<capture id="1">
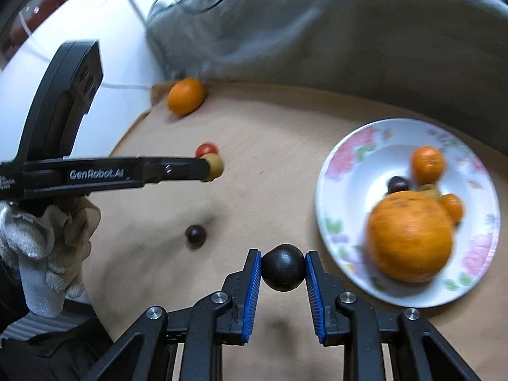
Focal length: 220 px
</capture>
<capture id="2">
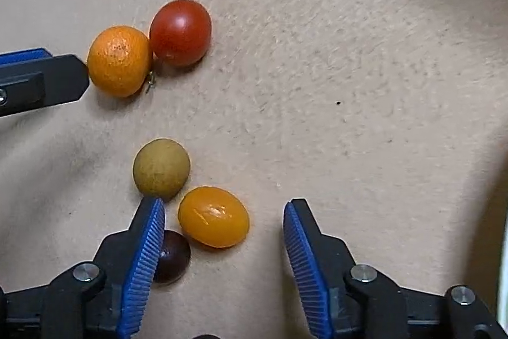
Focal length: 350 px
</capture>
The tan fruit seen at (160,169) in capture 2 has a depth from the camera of 0.140 metres.
